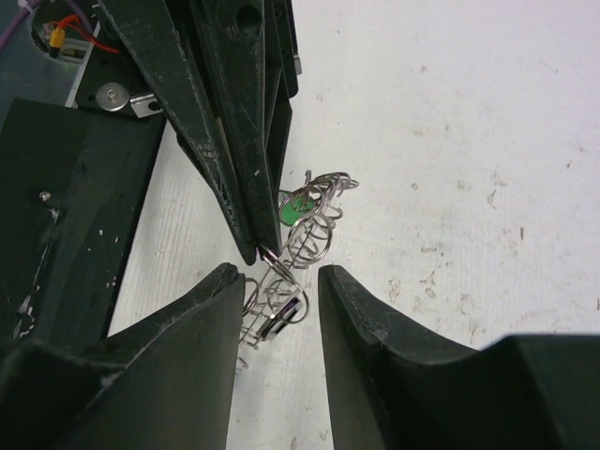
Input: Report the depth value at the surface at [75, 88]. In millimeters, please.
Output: From the viewpoint of this photo, the surface at [75, 88] is 371 millimeters away.
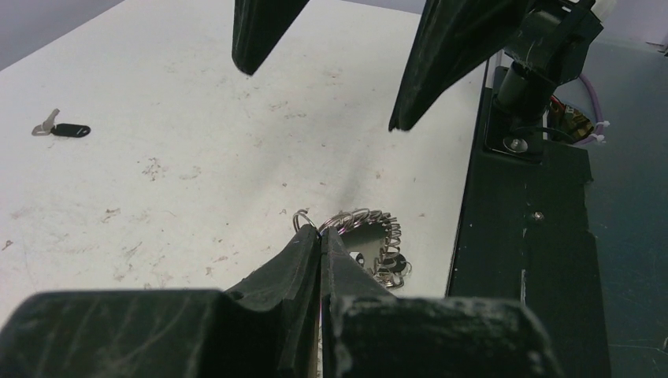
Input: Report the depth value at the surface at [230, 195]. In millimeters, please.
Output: From the viewpoint of this photo, the surface at [230, 195] is 379 millimeters away.
